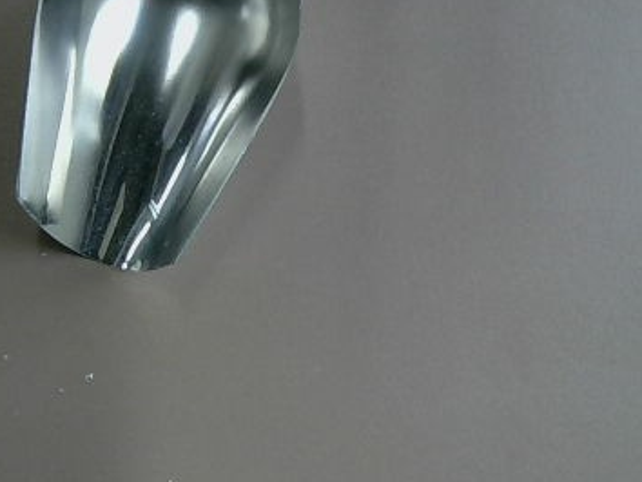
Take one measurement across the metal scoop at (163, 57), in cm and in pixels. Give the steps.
Real size ≈ 9.5 cm
Edge pixels: (33, 42), (285, 71)
Apparent size = √((285 − 33)² + (71 − 42)²) = 254 px
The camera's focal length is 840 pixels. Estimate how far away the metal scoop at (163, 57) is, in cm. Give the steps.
Distance = focal length × real size / apparent size = 840 × 9.5 / 254 = 31.4 cm
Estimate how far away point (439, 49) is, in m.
0.348
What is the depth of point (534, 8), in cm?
34.9
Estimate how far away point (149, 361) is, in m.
0.345
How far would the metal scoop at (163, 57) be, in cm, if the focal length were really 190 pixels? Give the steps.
Distance = focal length × real size / apparent size = 190 × 9.5 / 254 = 7.1 cm
